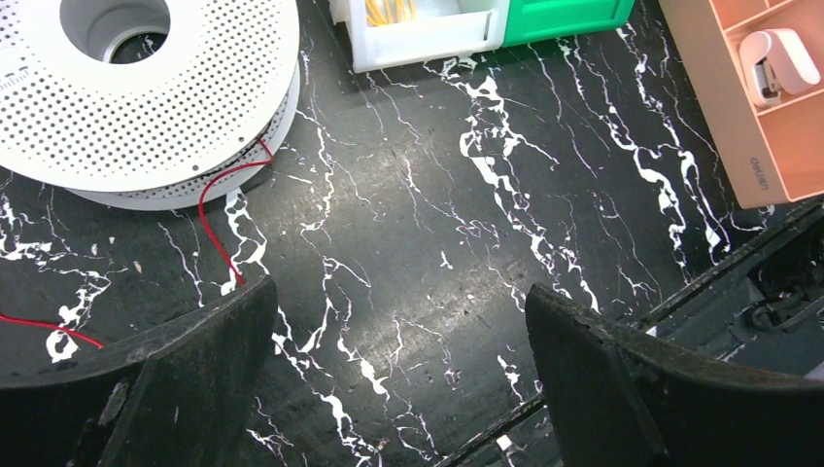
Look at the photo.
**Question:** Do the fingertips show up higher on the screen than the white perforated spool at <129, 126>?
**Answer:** No

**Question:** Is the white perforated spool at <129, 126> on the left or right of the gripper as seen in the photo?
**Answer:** Left

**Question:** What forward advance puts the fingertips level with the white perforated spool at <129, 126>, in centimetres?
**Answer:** 11.0 cm

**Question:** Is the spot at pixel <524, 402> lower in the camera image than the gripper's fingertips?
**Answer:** Yes

